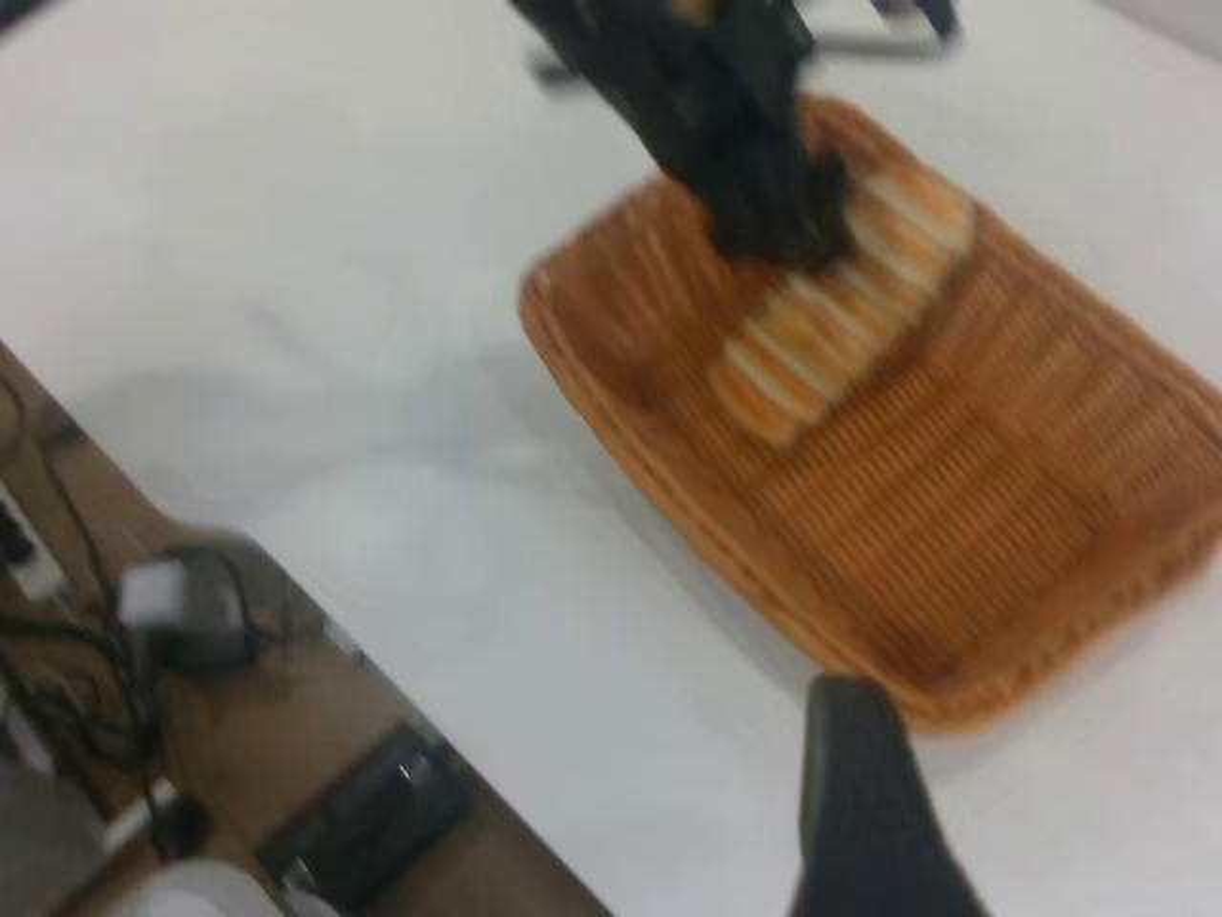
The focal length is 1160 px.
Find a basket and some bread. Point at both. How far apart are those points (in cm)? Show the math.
Basket: pixel (1016, 482), depth: about 55.5 cm
Bread: pixel (825, 329), depth: about 53.9 cm
Difference across the image: about 11.7 cm
Depth difference = 55.5 - 53.9 = 1.6 cm
Distance = sqrt(difference across the image^2 + depth difference^2) = sqrt(11.7^2 + 1.6^2) = 11.8 cm
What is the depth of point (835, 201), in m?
0.524
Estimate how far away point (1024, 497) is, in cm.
55.1
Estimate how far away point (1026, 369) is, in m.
0.547
